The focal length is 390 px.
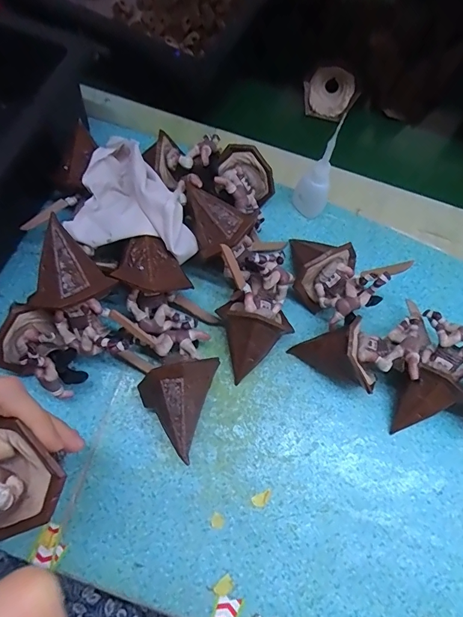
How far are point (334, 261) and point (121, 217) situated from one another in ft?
0.609

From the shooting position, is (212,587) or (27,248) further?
(27,248)

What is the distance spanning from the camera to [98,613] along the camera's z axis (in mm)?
386

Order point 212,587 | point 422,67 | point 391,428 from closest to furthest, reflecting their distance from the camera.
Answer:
point 212,587 → point 391,428 → point 422,67

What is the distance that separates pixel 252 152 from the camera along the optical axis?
0.358 meters

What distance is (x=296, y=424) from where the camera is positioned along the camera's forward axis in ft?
1.096

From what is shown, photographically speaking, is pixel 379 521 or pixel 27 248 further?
pixel 27 248

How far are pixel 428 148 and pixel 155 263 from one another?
407 mm

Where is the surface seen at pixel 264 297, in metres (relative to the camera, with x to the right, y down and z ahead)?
(0.029, -0.009, 0.331)

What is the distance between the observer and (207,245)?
0.335 m

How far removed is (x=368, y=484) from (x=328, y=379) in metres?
0.091

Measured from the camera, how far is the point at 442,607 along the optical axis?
0.970 feet

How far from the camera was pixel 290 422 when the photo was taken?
334 mm

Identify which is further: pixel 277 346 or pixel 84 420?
pixel 277 346

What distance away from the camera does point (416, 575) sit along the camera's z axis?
11.88 inches

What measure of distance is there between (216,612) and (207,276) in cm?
26.9

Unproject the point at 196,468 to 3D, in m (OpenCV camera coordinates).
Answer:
(-0.029, 0.131, 0.317)

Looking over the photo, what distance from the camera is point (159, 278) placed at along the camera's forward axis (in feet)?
0.994

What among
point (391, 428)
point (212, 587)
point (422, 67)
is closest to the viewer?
point (212, 587)

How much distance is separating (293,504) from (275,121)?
0.534 metres

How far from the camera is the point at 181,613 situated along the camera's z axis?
0.925 feet

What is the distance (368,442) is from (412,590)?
0.110m

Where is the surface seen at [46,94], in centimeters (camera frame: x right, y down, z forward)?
(-15.2, -17.6, 31.8)
